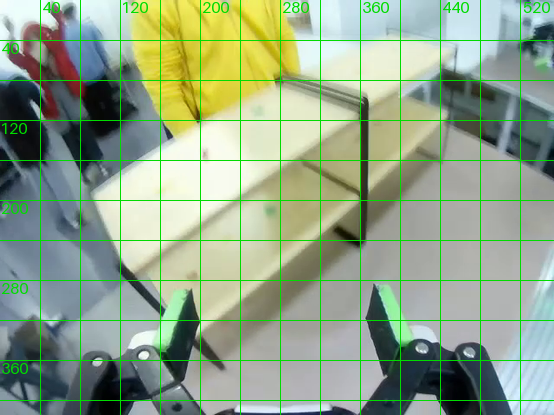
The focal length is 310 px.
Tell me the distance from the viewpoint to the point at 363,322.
approx. 0.583 meters

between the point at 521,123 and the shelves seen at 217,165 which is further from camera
the point at 521,123

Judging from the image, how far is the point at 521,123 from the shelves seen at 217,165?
approx. 2.523 meters

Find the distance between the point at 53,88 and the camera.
approx. 1.700 meters

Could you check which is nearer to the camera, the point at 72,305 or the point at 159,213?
the point at 159,213

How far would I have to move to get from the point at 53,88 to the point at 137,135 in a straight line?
approx. 1.173 meters

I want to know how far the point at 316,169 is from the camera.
approx. 0.668 meters

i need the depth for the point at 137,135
approx. 2.851 meters

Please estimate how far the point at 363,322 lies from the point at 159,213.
approx. 0.438 meters

